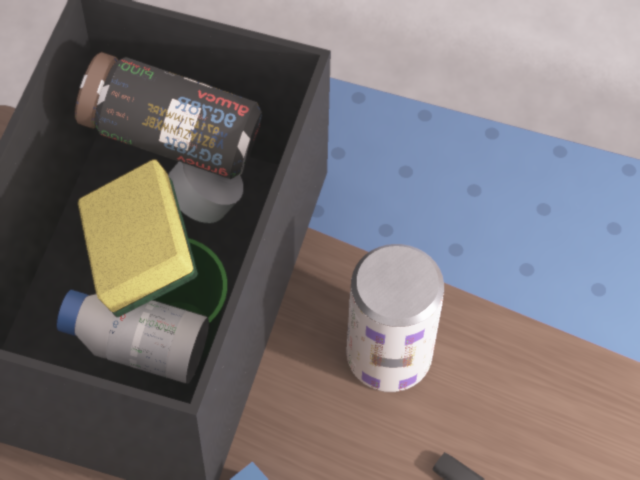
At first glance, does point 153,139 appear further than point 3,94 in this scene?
No

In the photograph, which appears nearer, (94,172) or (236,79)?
(236,79)

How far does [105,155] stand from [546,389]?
408mm

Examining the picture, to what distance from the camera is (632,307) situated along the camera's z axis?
1.201 m

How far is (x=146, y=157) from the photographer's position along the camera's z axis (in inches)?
49.52

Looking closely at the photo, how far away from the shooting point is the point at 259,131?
122.0cm

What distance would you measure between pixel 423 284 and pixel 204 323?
156 millimetres

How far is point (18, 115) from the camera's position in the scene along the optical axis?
107.7 centimetres

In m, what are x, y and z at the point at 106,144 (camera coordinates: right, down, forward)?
(-0.178, -0.080, 1.264)

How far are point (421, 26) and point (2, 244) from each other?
1.269 meters

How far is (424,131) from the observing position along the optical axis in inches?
50.40

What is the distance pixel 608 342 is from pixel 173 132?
1.242 ft

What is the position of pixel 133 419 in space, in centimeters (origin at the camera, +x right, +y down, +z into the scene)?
(-12.4, 11.9, 100.8)

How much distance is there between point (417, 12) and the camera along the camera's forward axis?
2.288m

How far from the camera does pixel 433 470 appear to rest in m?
1.126

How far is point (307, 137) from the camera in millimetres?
1108

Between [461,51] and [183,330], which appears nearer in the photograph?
[183,330]
